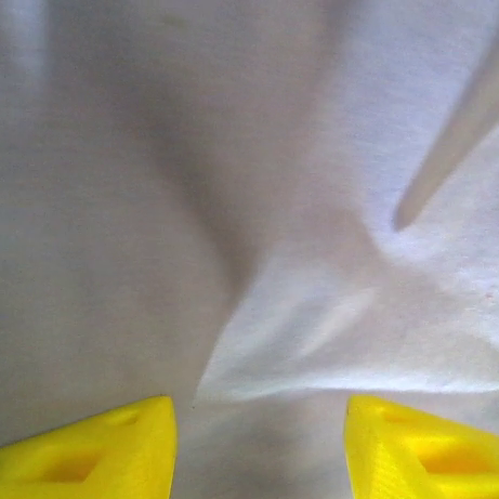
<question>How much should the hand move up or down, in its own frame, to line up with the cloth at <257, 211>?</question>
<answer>39 millimeters up</answer>
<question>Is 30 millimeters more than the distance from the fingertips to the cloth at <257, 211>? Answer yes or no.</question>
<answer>no</answer>
